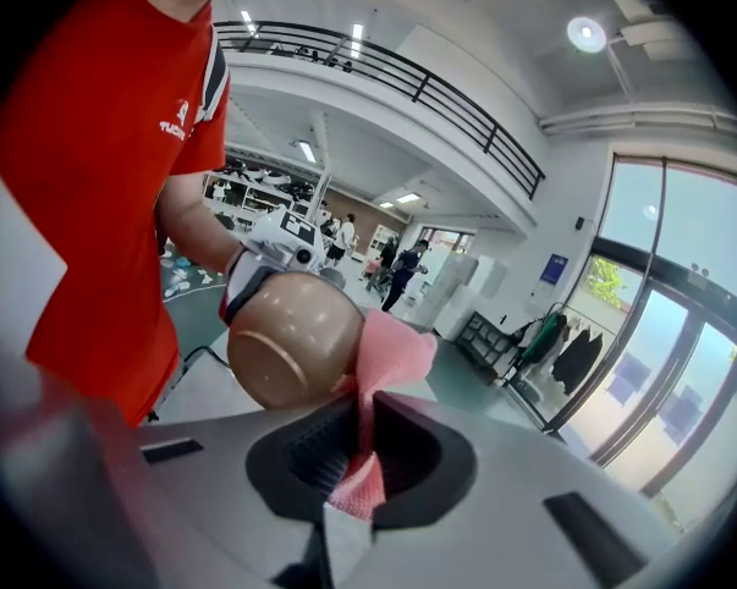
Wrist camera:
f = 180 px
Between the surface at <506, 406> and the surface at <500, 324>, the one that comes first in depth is the surface at <506, 406>.
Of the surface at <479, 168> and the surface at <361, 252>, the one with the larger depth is the surface at <361, 252>.
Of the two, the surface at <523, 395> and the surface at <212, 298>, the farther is the surface at <523, 395>.
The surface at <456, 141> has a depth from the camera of 182 cm.
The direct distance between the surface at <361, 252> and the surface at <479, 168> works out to 458 cm.
